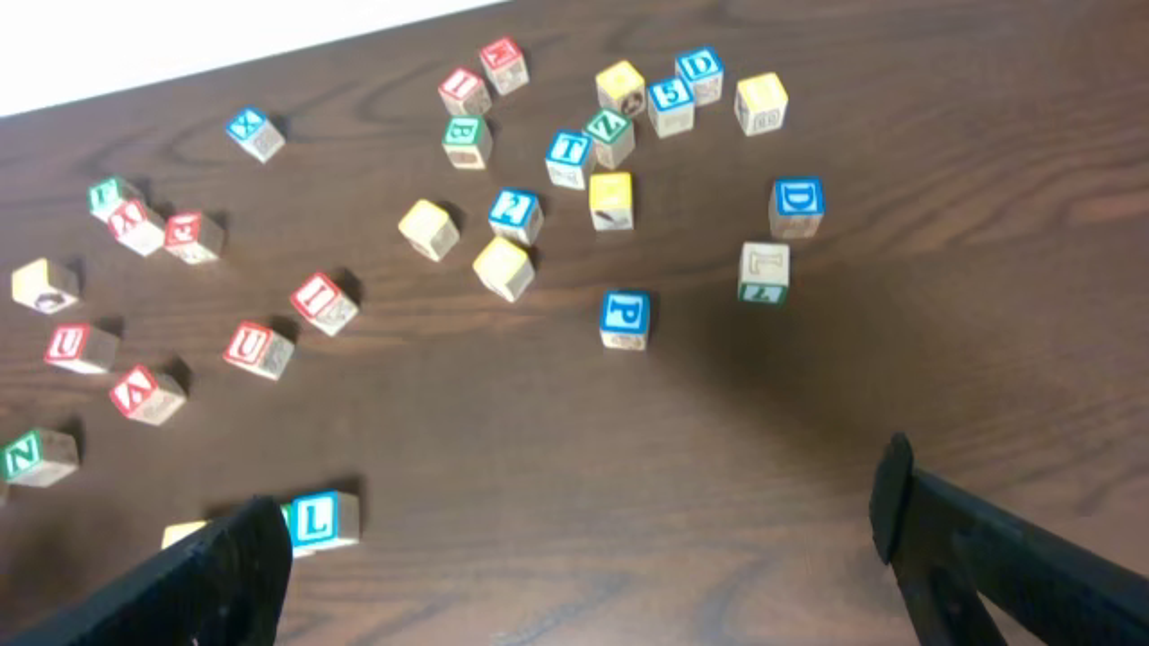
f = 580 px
[request] Hey, how wide's the yellow cube @ (505,268)?
[reply] 4.0 centimetres.
[request] Hey, how wide's the green-edged cube @ (763,270)?
[reply] 3.1 centimetres.
[request] Please tell me the depth of the yellow block @ (607,182) as seen from the camera.
[reply] 43.0 centimetres.
[request] Length of the straight line joining the green-edged cube @ (763,270) and the yellow cube @ (505,268)?
[reply] 17.6 centimetres.
[request] What depth does the camera see the green-edged cube @ (763,270) at?
[reply] 38.3 centimetres.
